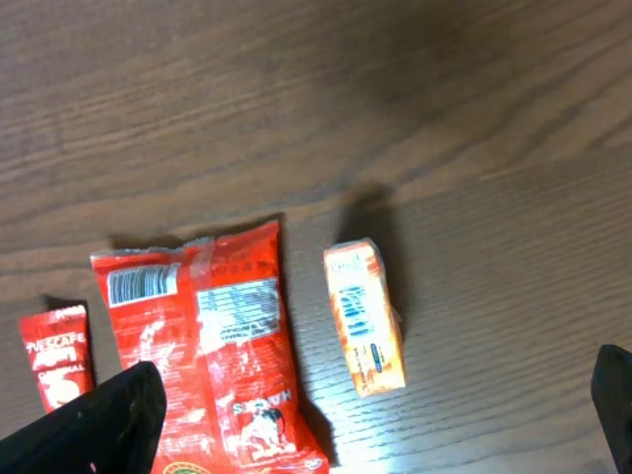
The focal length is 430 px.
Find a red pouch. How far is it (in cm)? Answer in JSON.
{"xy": [53, 329], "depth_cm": 25.9}
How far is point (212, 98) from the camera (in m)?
0.262
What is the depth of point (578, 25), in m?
0.255
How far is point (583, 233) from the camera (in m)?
0.256
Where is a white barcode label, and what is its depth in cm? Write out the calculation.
Pixel: (138, 283)
Edge pixels: (107, 290), (176, 276)
Size in pixels = sqrt((176 - 107)**2 + (290 - 276)**2) = 70 px
Real size ~ 4.0 cm
Depth = focal length * real size / size in pixels = 430 * 4.0 / 70 = 24.6 cm
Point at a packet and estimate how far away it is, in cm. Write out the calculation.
Pixel: (361, 307)
Edge pixels: (346, 244), (384, 392)
Size in pixels = sqrt((384 - 346)**2 + (392 - 244)**2) = 153 px
Real size ~ 7.6 cm
Depth = focal length * real size / size in pixels = 430 * 7.6 / 153 = 21.4 cm
